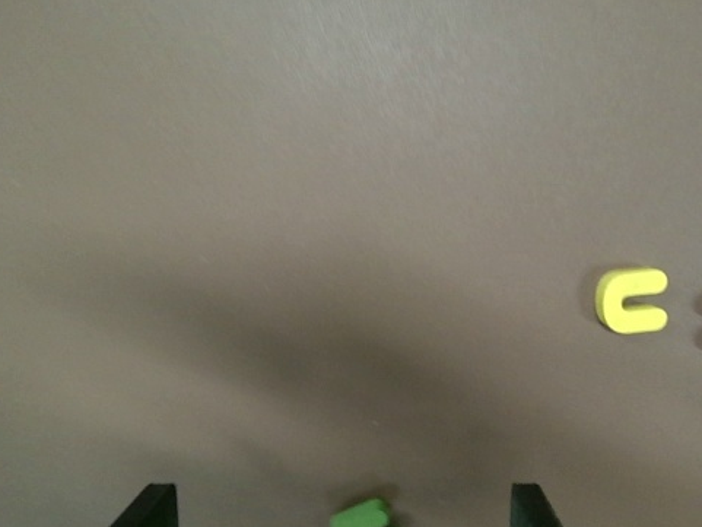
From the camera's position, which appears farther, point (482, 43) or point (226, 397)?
point (226, 397)

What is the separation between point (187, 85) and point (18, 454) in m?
0.157

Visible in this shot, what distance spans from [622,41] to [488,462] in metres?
0.165

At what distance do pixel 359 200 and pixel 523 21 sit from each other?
8.4cm

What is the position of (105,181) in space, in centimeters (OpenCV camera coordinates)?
(-8.7, -2.9, 20.7)

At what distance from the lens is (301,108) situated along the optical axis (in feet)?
0.662

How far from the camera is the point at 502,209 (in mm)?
206

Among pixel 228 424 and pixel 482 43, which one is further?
pixel 228 424

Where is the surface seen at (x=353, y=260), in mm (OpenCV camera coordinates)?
(1, -1, 210)

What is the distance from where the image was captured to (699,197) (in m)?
0.203

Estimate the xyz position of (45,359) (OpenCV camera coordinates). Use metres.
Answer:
(-0.115, 0.037, 0.218)

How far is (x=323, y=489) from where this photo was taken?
0.226m

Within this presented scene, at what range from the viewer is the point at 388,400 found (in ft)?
0.718

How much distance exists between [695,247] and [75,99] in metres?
0.232

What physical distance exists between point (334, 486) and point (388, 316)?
74 millimetres

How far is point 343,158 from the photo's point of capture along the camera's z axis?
0.670 feet

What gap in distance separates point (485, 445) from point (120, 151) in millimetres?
177

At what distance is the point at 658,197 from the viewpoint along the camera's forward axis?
0.669 ft

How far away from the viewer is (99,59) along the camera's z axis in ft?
0.658

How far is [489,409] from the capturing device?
8.61 inches
